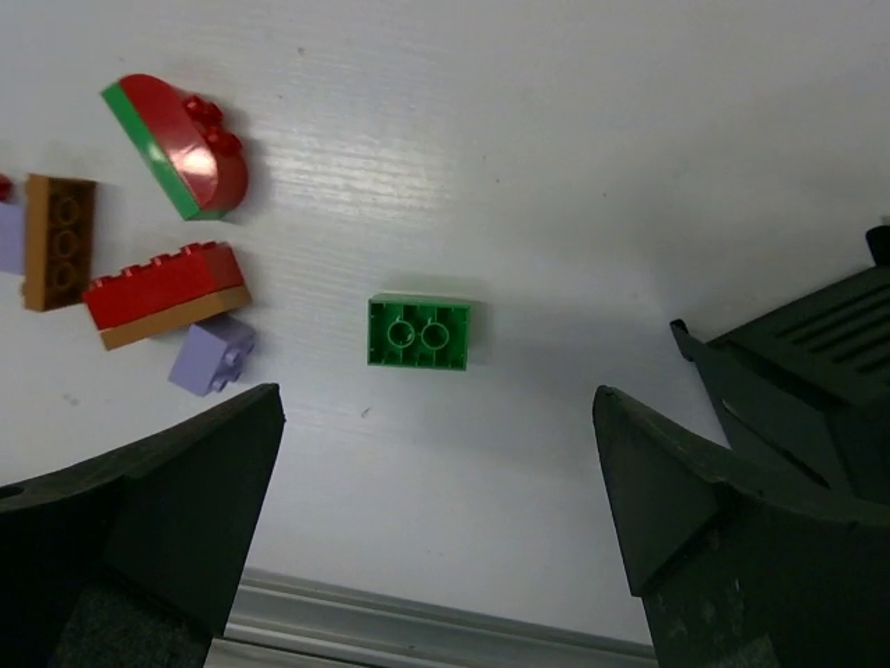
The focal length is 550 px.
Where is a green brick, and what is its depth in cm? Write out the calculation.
Location: (415, 333)
Edge pixels: (369, 330), (468, 334)
Apparent size = sqrt((468 - 369)**2 + (334 - 330)**2) = 99 px
Actual size ~ 4.7 cm
Distance from the camera = focal length * actual size / apparent size = 550 * 4.7 / 99 = 26.1 cm
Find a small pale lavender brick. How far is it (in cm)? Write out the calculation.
Location: (217, 344)
Edge pixels: (194, 393), (230, 318)
Apparent size = sqrt((230 - 194)**2 + (393 - 318)**2) = 83 px
Actual size ~ 4.0 cm
Distance from the camera = focal length * actual size / apparent size = 550 * 4.0 / 83 = 26.5 cm
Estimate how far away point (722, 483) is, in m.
0.082
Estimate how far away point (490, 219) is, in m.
0.265
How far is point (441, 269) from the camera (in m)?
0.271
